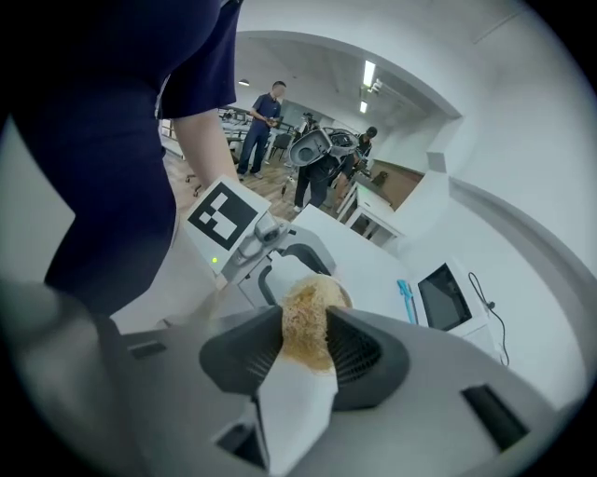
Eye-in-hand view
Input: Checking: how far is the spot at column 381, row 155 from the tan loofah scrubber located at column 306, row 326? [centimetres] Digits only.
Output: 545.3
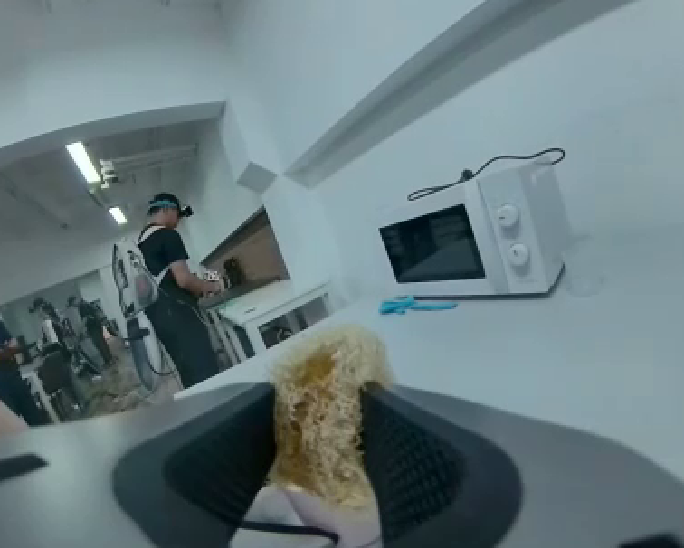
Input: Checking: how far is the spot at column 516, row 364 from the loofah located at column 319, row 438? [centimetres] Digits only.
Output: 35.0
